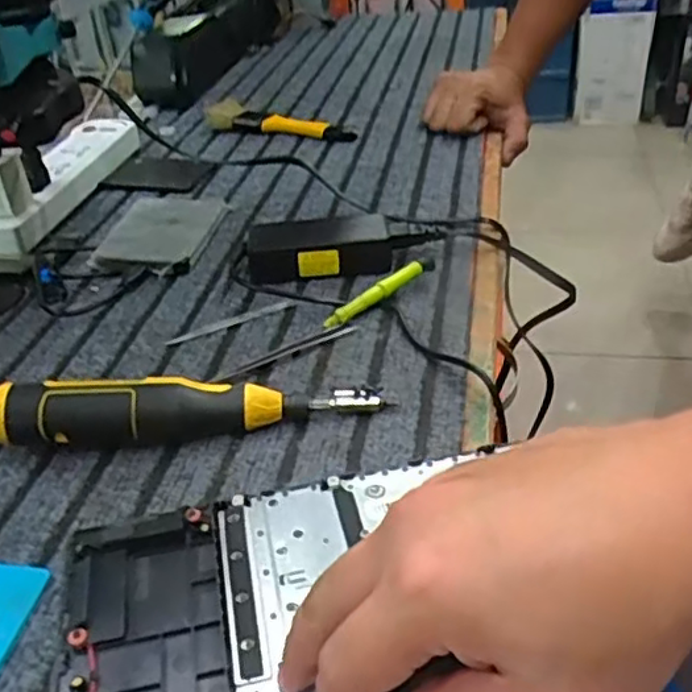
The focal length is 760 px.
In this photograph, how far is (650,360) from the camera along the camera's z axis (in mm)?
1736

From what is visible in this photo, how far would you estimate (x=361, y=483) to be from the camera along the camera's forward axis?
39.6 cm

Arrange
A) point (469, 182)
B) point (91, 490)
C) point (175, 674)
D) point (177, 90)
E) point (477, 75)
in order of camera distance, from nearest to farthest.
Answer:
point (175, 674), point (91, 490), point (469, 182), point (477, 75), point (177, 90)

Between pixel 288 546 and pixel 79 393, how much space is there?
152 millimetres

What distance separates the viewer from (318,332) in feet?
1.69

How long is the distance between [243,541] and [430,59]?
2.920 ft

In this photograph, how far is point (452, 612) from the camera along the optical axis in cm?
22.1

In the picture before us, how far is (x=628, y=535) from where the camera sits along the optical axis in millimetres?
223

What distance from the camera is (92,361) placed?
20.35 inches

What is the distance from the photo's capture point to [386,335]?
1.684 ft

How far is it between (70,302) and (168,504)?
0.854 feet

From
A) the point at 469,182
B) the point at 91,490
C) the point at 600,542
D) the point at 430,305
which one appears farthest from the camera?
the point at 469,182

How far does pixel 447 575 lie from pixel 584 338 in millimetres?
1609

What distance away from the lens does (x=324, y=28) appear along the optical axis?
1.30 metres

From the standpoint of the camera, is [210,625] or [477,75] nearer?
[210,625]

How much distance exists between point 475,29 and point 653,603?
120.2 centimetres

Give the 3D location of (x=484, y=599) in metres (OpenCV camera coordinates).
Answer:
(0.040, 0.073, 0.219)

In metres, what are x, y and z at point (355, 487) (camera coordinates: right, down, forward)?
(0.005, 0.073, 0.393)

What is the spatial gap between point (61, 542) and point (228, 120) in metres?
0.62

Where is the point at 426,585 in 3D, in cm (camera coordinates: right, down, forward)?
(2.4, 7.1, 22.3)

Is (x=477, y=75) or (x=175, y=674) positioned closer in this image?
(x=175, y=674)

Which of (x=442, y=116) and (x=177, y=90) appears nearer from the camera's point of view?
(x=442, y=116)

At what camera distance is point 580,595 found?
0.22 meters
